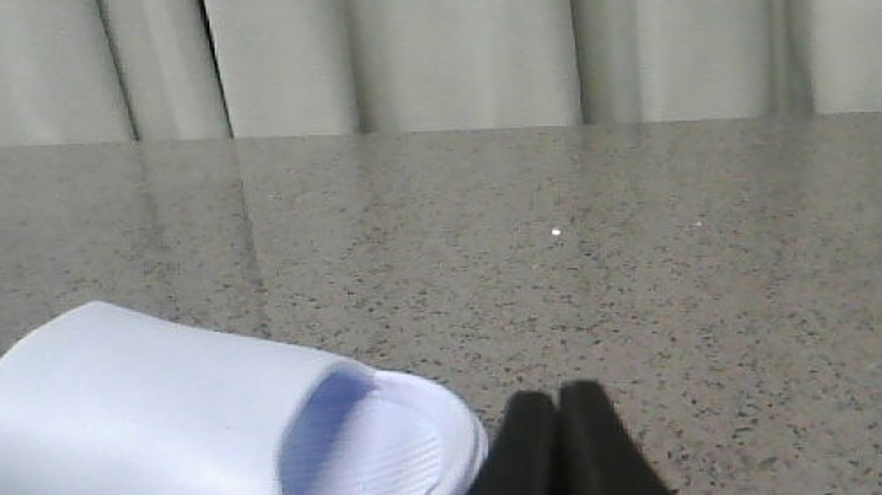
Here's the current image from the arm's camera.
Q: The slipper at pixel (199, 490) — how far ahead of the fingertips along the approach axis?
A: Roughly 73 mm.
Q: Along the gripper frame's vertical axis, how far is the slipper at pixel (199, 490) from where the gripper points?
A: Down 62 mm.
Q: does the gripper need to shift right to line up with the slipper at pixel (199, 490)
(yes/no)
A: no
